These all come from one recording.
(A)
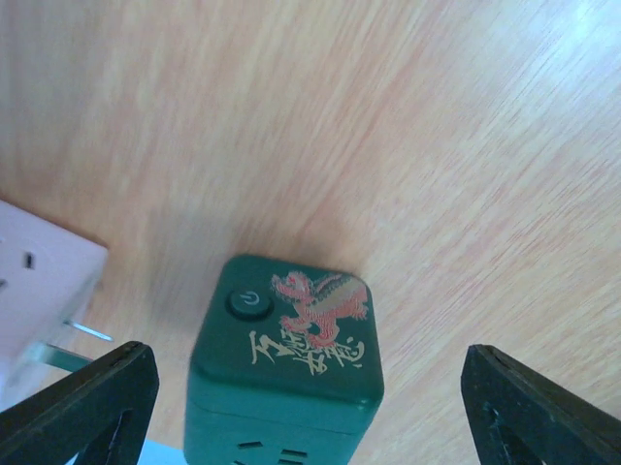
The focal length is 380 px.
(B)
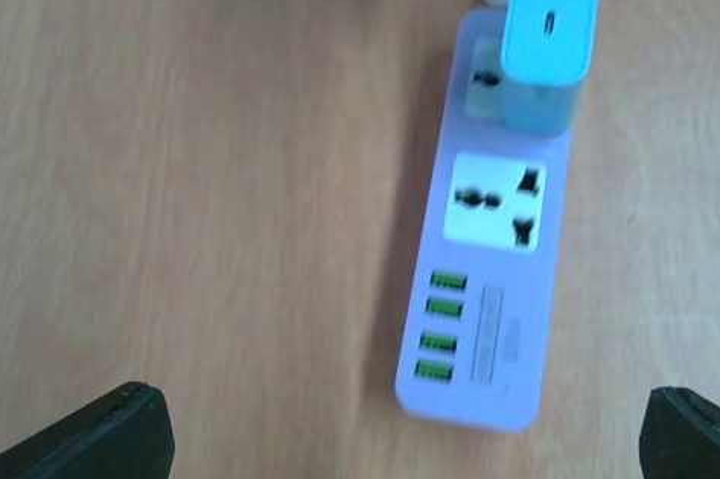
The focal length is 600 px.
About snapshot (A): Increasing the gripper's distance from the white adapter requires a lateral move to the right.
